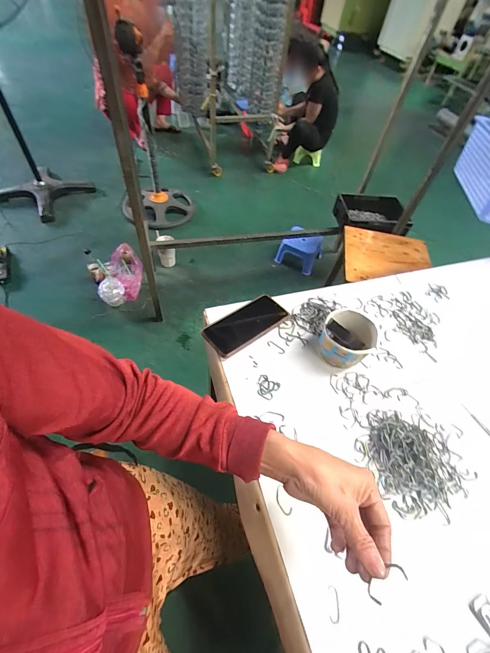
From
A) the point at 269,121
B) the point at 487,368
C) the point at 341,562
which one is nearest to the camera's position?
the point at 341,562

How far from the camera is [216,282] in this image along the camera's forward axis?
1.694m

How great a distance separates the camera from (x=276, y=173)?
2.520 meters

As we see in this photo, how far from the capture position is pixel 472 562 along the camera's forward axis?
395mm

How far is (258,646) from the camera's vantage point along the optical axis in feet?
2.900

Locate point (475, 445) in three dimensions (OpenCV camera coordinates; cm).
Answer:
(37.4, 19.4, 48.1)

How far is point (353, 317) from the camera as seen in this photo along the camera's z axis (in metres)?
0.529

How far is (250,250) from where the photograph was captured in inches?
74.34

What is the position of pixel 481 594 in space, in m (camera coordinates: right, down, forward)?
(0.297, 0.338, 0.373)

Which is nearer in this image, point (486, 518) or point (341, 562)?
point (341, 562)

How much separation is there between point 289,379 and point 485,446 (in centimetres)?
33.0

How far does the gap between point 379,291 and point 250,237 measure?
3.051ft

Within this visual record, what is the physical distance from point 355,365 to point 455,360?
20.7 centimetres

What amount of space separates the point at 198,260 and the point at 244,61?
1620mm

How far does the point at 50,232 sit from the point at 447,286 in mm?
2058

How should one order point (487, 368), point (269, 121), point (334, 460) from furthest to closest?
point (269, 121) > point (487, 368) > point (334, 460)

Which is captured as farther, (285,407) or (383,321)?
(383,321)

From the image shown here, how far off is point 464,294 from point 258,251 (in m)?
1.333

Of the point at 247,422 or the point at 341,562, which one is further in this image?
the point at 341,562

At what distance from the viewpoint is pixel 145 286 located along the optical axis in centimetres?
162.6

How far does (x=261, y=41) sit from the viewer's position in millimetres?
1883

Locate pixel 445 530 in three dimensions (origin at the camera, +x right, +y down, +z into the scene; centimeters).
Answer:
(27.8, 28.3, 41.1)

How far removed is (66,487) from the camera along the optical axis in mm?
292
